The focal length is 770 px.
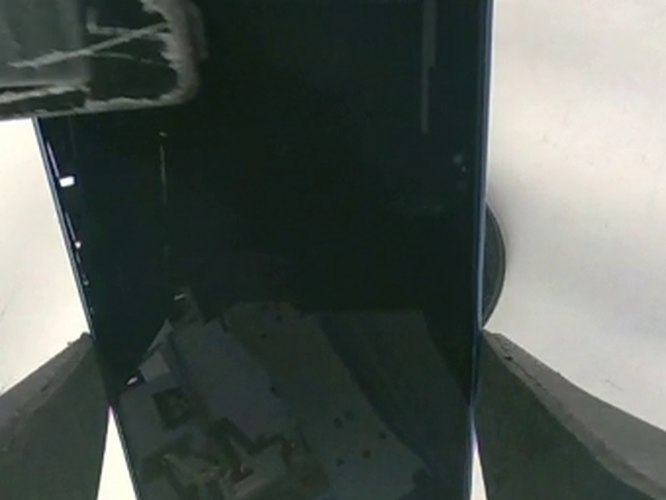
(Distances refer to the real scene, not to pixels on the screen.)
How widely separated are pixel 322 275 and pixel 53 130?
0.050 m

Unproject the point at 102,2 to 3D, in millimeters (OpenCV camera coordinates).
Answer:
(-27, -28, 87)

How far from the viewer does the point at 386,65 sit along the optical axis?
0.117m

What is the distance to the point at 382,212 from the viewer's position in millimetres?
129

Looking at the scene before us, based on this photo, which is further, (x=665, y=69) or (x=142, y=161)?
(x=665, y=69)

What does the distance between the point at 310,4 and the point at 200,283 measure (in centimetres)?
5.1

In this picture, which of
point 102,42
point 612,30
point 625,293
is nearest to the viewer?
point 102,42

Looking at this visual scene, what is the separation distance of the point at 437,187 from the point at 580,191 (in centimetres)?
27.6

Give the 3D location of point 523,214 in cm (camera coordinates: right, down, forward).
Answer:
(9.6, -1.8, 39.2)

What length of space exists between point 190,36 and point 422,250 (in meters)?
0.056

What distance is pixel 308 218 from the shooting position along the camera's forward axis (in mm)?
129

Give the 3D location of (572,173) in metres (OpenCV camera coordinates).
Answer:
(0.119, -0.038, 0.387)

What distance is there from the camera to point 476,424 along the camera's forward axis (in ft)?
0.487

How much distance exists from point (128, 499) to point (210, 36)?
1.326 feet

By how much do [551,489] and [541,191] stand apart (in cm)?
30.3

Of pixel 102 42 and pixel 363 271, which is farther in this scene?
pixel 363 271

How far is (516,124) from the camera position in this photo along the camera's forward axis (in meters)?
0.408

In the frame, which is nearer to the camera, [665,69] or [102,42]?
[102,42]

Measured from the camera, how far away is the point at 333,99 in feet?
0.388

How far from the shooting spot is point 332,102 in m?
0.119

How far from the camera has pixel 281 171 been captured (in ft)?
0.406

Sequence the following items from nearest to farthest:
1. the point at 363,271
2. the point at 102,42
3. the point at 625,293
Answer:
the point at 102,42
the point at 363,271
the point at 625,293

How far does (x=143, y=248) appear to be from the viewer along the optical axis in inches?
5.09
